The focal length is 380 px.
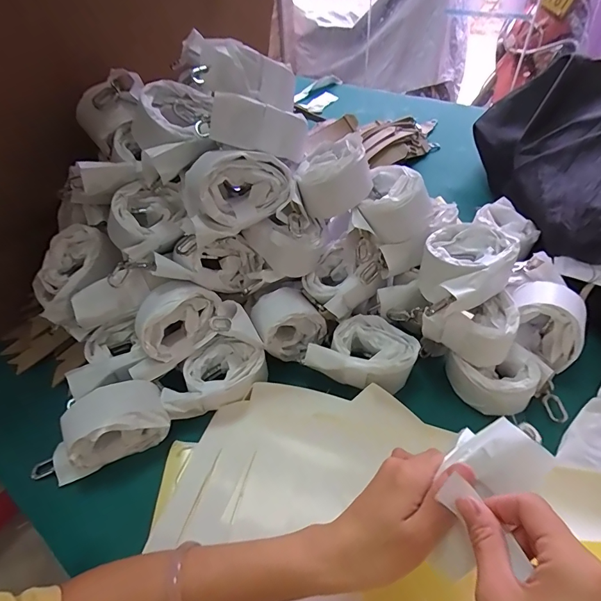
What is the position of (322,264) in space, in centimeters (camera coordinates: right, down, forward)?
(2.6, -4.3, 45.0)

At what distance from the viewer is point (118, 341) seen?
45.5 centimetres

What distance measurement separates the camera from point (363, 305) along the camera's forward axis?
1.508 feet

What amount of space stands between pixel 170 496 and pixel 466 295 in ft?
1.104

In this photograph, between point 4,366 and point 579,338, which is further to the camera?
point 4,366

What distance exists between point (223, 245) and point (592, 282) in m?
0.432

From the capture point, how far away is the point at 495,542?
0.703ft

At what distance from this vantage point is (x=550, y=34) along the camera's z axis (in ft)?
6.757

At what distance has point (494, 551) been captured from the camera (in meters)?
0.210

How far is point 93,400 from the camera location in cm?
37.8

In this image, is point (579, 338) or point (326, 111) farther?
point (326, 111)

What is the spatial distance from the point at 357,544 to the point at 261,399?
7.46 inches

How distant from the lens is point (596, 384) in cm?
41.9

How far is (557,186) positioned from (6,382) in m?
0.773

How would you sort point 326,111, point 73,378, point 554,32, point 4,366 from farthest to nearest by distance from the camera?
point 554,32 → point 326,111 → point 4,366 → point 73,378

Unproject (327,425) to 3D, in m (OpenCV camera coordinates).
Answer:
(0.028, 0.128, 0.391)

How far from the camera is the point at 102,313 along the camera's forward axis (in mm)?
413

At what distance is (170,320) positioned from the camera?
39.8 cm

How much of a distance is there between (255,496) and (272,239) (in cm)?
25.3

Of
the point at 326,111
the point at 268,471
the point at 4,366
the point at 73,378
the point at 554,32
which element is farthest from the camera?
the point at 554,32

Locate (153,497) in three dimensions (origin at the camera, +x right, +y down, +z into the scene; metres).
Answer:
(-0.140, 0.187, 0.364)

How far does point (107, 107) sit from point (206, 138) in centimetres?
12.0

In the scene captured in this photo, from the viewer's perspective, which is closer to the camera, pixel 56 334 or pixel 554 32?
pixel 56 334
